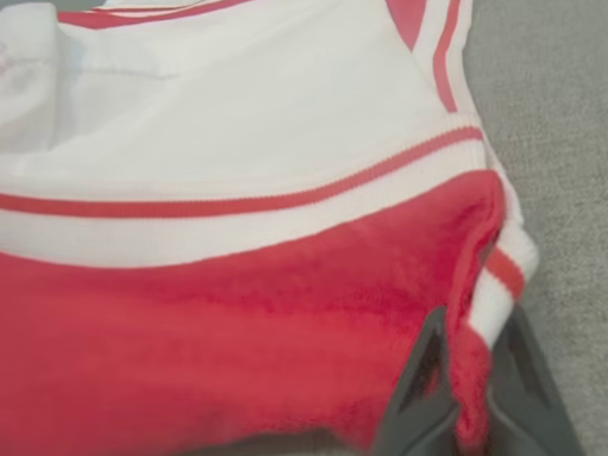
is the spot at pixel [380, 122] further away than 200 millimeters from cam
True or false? False.
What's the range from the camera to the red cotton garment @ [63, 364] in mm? 121 millimeters.
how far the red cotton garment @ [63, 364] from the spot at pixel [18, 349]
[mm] 14 millimeters.
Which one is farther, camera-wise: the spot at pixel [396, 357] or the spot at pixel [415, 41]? The spot at pixel [415, 41].
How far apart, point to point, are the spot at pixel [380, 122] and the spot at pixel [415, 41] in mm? 45 millimeters.
